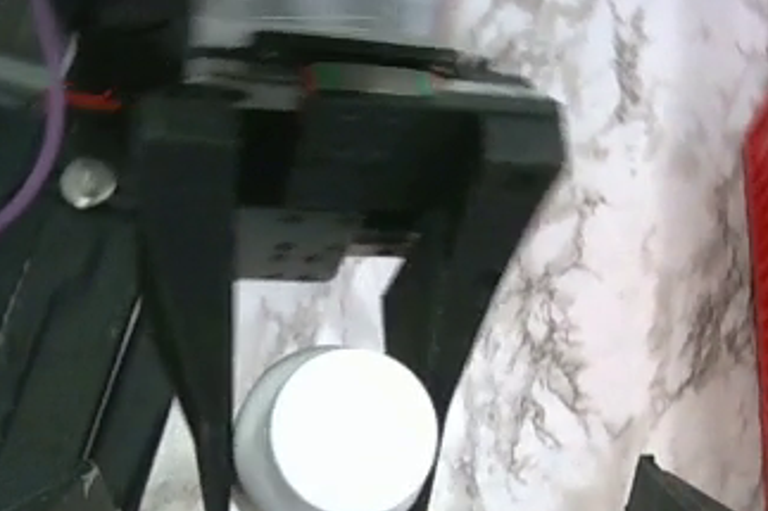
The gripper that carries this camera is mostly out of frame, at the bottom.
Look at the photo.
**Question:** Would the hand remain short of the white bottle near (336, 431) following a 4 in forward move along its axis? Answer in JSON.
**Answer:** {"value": false}

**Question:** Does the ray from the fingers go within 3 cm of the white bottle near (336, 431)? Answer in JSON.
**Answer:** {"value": false}

